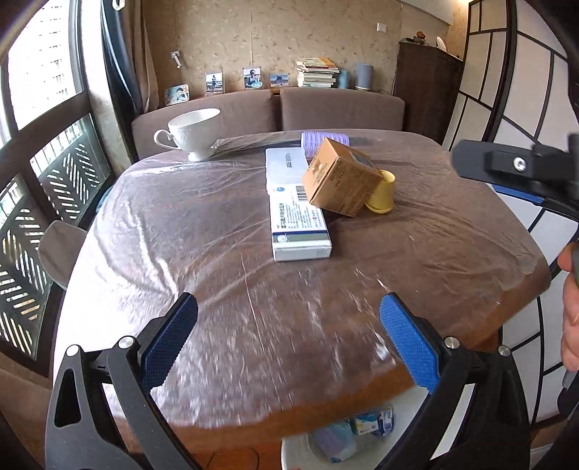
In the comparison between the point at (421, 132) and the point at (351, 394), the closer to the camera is the point at (351, 394).
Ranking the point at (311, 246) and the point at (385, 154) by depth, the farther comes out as the point at (385, 154).
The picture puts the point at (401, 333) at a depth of 8.2 centimetres.
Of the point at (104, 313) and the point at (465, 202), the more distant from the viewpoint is the point at (465, 202).
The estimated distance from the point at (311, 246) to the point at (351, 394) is 11.8 centimetres.
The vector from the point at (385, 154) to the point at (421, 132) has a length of 140.6 centimetres.
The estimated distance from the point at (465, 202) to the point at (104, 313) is 46.6 centimetres.
